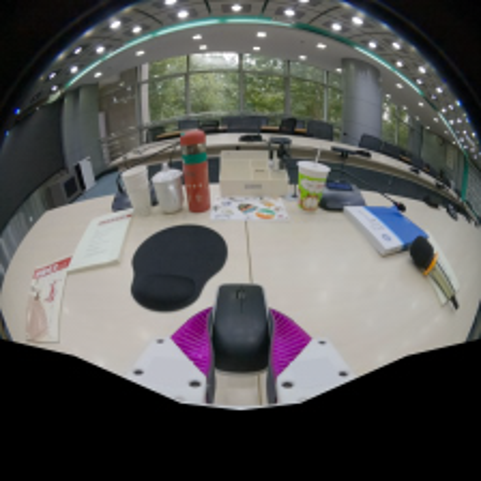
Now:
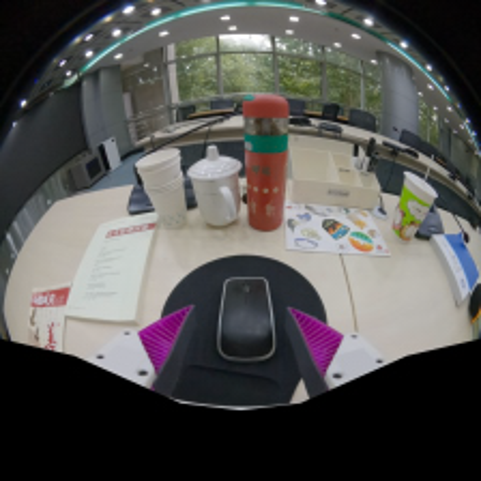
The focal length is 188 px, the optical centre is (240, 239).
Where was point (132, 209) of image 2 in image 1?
[116, 206]
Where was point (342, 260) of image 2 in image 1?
[246, 224]
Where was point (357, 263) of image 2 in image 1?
[258, 225]
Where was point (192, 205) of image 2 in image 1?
[155, 202]
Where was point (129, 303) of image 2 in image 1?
[115, 252]
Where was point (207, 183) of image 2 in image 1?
[161, 185]
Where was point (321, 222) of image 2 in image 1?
[237, 205]
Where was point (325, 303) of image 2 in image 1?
[228, 244]
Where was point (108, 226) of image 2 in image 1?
[99, 218]
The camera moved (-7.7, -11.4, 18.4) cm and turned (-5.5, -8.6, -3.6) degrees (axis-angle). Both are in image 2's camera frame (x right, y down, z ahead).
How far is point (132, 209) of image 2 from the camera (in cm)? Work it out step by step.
Match in image 1: (116, 206)
Lens distortion: too large to triangulate
Depth ≈ 39.3 cm
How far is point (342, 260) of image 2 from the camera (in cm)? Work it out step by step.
Match in image 1: (246, 224)
Lens distortion: too large to triangulate
Depth ≈ 27.3 cm
